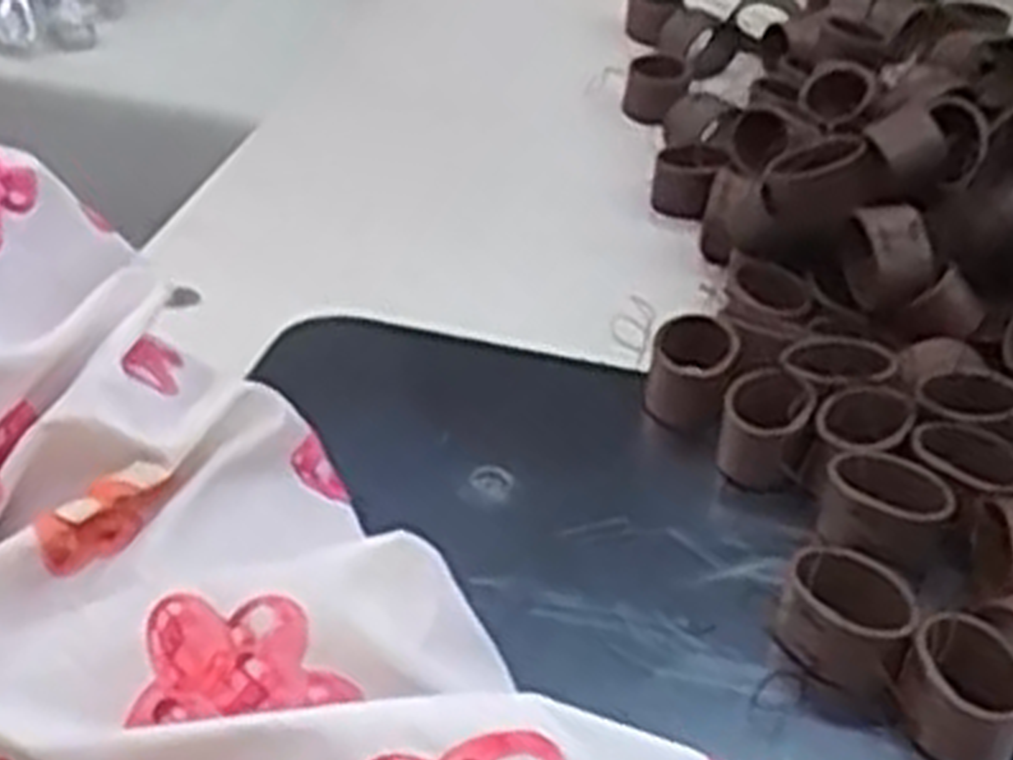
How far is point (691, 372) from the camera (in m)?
0.401
